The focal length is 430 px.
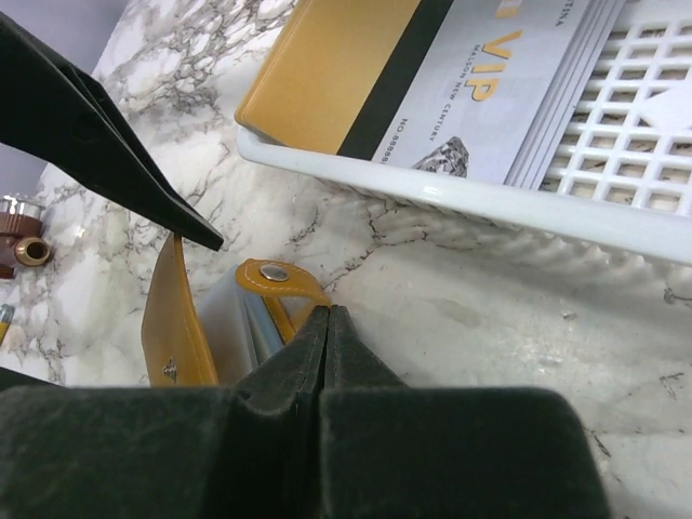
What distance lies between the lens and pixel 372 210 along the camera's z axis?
16.8cm

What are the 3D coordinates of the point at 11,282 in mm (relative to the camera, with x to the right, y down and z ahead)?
(-348, 22, 433)

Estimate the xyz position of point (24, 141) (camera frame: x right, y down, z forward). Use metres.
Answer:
(-0.075, -0.028, 0.097)

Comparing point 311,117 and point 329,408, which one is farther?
point 311,117

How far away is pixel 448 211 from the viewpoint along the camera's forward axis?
0.467 ft

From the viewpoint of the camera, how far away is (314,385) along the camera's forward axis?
80mm

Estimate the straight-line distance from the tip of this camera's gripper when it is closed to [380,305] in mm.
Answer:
18

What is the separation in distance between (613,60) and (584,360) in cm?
9.0

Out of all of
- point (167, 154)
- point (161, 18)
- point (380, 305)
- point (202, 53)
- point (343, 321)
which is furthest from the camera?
point (161, 18)

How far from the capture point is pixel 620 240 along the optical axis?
0.236ft

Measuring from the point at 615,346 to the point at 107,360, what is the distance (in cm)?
26.2

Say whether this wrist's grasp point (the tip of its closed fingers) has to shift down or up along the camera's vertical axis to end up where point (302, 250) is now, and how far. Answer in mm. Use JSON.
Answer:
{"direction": "up", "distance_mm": 25}

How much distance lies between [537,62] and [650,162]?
45mm

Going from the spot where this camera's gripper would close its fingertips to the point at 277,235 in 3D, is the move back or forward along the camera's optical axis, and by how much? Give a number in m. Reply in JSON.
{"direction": "forward", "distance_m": 0.049}

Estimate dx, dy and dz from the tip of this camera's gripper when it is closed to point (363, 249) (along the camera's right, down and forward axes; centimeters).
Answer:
(1.2, -2.4, 1.4)

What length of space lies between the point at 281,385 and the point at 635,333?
85 millimetres

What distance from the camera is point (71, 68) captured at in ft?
0.453

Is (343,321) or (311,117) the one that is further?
(311,117)

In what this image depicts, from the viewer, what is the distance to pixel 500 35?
5.56 inches

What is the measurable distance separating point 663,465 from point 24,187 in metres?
0.684

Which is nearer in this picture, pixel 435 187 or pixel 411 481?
pixel 411 481

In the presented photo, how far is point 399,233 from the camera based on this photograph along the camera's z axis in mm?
156

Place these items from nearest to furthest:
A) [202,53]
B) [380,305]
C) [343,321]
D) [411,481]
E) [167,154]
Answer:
[411,481]
[343,321]
[380,305]
[167,154]
[202,53]

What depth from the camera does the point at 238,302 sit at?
0.152 m

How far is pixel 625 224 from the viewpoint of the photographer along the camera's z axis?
0.072 meters

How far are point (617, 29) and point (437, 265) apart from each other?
0.090m

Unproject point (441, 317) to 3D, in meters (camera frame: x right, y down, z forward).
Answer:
(0.029, 0.017, 0.134)
